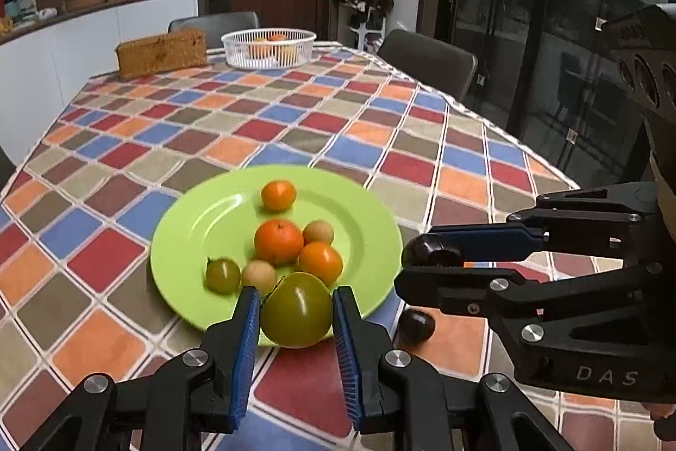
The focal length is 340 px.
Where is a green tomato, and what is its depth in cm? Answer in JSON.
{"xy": [298, 311], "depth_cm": 11.0}
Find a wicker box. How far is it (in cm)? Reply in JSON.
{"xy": [183, 48], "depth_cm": 80.3}
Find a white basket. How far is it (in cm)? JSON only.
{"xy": [246, 48], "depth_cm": 75.5}
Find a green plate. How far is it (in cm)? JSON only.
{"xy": [216, 220], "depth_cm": 32.3}
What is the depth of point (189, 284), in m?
0.25
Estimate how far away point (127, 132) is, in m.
0.52
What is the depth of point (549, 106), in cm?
110.8
